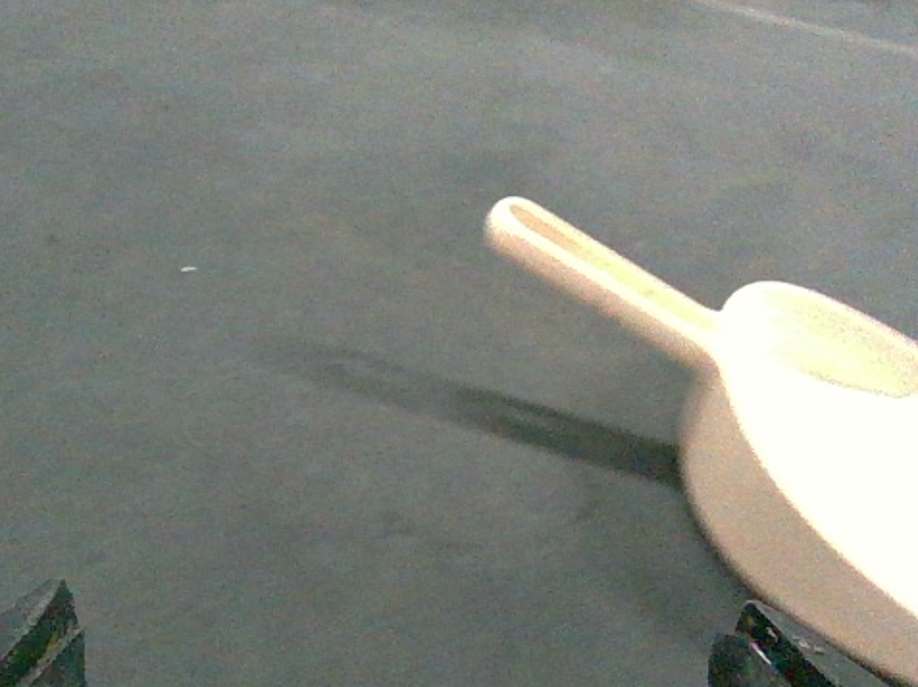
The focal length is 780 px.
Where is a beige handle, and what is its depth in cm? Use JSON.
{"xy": [526, 231], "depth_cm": 34.9}
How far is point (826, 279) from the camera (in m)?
0.584
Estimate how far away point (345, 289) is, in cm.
46.8
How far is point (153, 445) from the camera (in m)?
0.353
